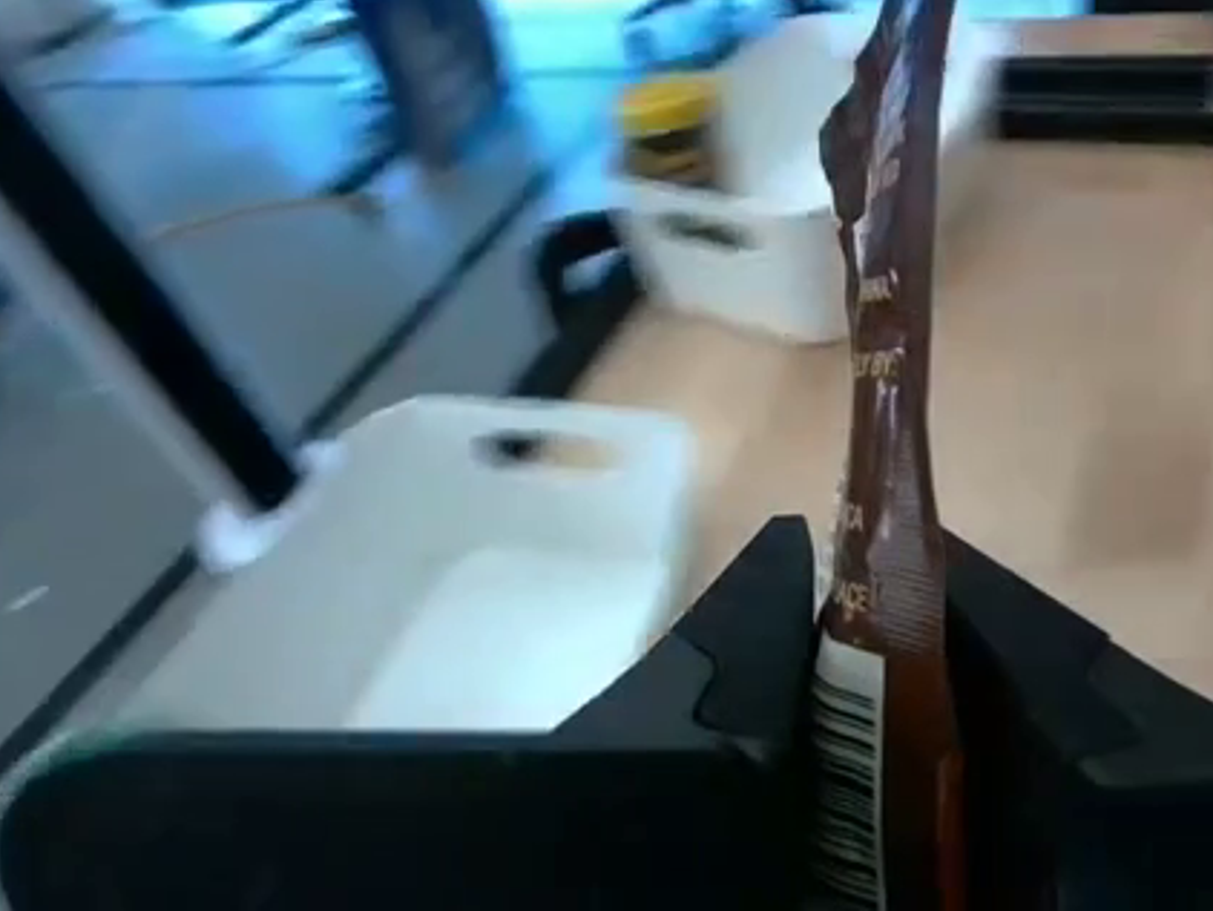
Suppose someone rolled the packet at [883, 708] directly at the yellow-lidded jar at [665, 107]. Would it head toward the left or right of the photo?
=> Left
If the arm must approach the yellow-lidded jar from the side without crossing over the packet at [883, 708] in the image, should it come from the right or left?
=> Left
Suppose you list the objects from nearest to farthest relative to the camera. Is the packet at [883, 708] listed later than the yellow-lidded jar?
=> No
